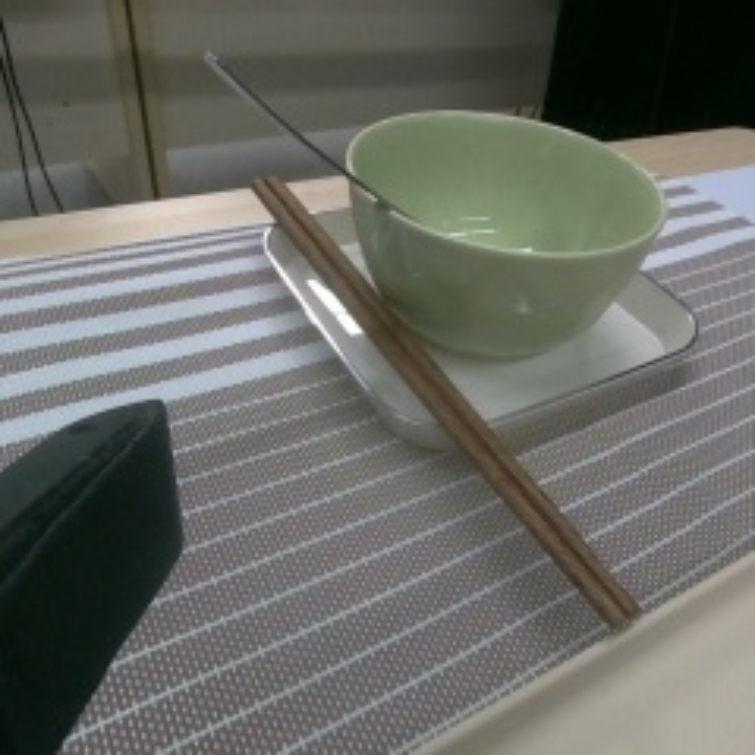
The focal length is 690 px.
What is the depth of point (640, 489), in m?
0.235
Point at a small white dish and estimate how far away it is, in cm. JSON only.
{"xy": [643, 335], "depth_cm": 29.8}
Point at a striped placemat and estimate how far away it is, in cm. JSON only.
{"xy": [363, 605], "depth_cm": 18.9}
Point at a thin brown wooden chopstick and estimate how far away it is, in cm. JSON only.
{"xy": [388, 331], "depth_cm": 24.7}
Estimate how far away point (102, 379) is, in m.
0.242
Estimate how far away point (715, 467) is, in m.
0.248
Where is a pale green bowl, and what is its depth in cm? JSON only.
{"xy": [501, 275], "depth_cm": 21.8}
